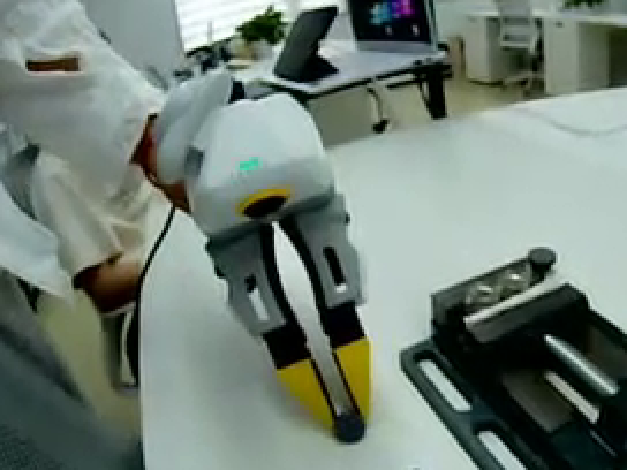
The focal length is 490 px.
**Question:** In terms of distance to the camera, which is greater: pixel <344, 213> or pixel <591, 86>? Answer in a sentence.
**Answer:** Pixel <591, 86> is further.

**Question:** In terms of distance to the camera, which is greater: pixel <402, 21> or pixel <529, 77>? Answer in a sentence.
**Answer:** Pixel <529, 77> is further.

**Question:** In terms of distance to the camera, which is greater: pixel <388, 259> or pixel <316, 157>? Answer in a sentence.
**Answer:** Pixel <388, 259> is further.

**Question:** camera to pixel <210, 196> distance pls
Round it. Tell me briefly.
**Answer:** Around 9 inches.

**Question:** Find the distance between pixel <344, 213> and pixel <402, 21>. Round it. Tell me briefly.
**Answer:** About 28 inches apart.

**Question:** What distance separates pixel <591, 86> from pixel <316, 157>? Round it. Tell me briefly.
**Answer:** About 146 inches, straight-line.

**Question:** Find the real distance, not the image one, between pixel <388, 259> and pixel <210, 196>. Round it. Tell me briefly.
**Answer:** Close to 9 inches.

